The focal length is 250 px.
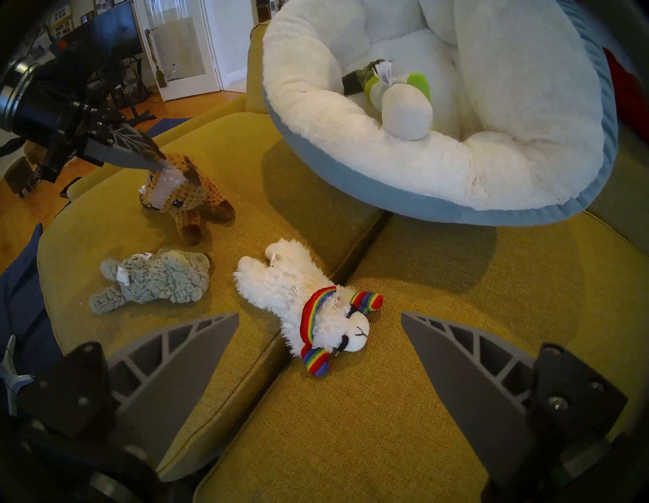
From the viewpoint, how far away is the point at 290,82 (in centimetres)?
30.7

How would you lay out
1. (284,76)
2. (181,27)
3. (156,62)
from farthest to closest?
(156,62)
(181,27)
(284,76)

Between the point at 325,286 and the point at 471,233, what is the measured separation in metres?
0.220

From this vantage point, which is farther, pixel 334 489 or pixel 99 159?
pixel 99 159

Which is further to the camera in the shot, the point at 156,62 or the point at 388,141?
the point at 156,62

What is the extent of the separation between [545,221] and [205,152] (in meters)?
0.564

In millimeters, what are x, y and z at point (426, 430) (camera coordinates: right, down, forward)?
(92, 156, 189)

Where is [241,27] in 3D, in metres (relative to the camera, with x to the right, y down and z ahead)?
(-0.979, -2.779, 2.631)

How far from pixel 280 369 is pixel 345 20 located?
532mm

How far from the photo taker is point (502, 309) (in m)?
0.250

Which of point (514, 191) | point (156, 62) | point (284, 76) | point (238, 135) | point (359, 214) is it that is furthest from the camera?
point (156, 62)

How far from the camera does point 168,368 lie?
0.067m

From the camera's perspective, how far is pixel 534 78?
0.167 meters

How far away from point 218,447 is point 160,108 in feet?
12.067

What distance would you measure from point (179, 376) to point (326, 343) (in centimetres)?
17.1

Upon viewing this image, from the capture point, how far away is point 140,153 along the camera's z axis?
242 millimetres

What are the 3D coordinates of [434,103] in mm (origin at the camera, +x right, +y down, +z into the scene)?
(182, -232, 362)

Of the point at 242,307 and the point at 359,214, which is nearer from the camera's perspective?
the point at 242,307

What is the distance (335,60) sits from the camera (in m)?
0.374

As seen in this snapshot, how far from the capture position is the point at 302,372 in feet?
0.804

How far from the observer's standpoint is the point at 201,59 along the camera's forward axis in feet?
8.606

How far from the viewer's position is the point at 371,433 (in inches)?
7.65

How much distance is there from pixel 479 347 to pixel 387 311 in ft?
0.651
